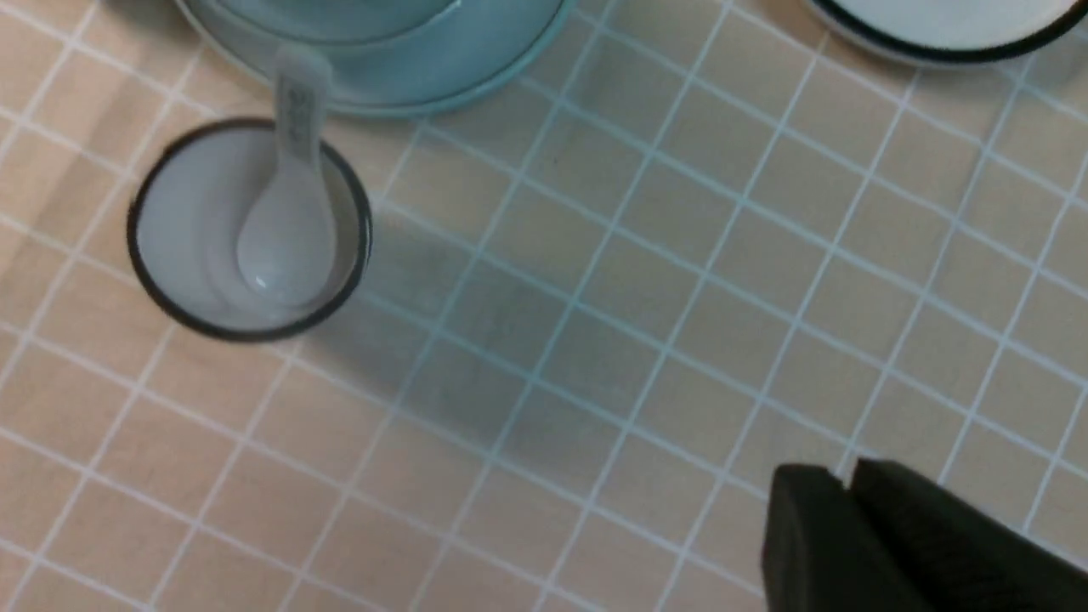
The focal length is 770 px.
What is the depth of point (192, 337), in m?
0.32
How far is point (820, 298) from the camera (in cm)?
35.5
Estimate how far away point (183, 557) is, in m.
0.32
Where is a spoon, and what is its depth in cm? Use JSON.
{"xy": [289, 232], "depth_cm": 29.4}
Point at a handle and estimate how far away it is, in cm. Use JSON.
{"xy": [303, 70], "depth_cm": 21.9}
